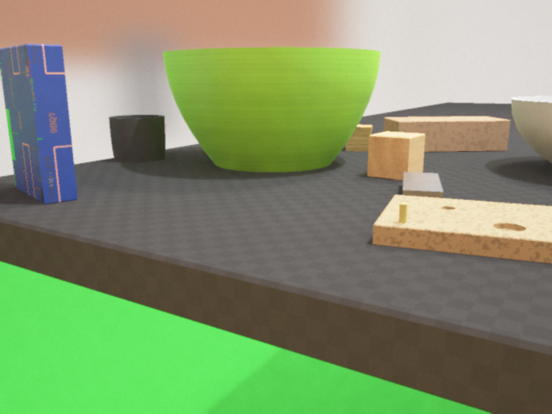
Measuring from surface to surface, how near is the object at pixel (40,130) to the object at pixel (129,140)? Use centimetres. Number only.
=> 11
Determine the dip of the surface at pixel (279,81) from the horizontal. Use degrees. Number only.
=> 79
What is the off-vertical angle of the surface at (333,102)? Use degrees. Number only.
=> 18
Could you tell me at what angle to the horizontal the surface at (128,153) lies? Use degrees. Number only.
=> 85
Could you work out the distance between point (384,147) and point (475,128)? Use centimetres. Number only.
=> 21
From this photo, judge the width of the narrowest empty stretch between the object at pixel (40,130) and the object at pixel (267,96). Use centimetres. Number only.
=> 11
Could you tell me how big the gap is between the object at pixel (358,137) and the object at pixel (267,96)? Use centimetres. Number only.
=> 3
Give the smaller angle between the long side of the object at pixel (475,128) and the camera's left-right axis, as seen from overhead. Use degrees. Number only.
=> 4
